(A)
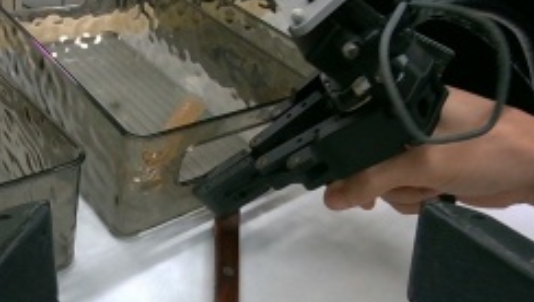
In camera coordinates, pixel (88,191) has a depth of 282 millimeters.
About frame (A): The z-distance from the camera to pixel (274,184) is 262 millimeters.
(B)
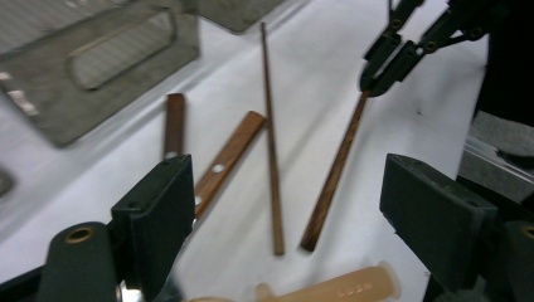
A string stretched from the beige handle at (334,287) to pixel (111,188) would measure 154 millimeters.
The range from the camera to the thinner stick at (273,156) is 210 millimeters.
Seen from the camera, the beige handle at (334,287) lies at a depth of 153 millimeters.
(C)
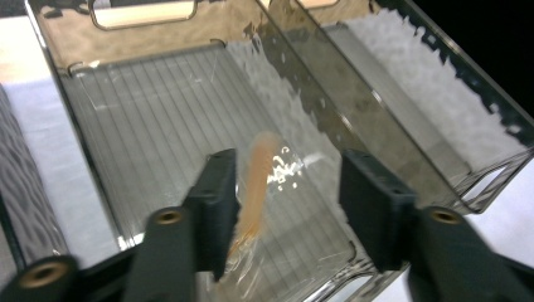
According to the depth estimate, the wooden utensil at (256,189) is 228 millimeters from the camera.
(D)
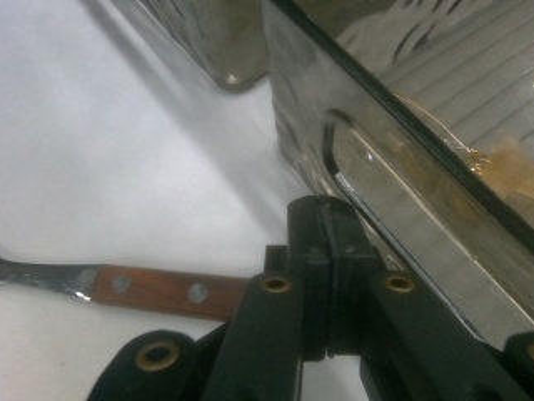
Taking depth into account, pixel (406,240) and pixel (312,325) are 67 millimeters apart.
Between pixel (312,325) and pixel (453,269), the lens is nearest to pixel (312,325).
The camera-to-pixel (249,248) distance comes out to 134 millimeters.
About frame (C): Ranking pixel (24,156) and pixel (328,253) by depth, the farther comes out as pixel (328,253).
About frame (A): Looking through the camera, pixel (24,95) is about 233 millimeters away.
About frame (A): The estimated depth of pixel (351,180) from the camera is 257 millimeters.
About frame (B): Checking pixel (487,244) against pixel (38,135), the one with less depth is pixel (487,244).
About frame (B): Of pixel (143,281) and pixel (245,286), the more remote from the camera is pixel (245,286).
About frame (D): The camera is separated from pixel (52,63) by 178 millimeters.
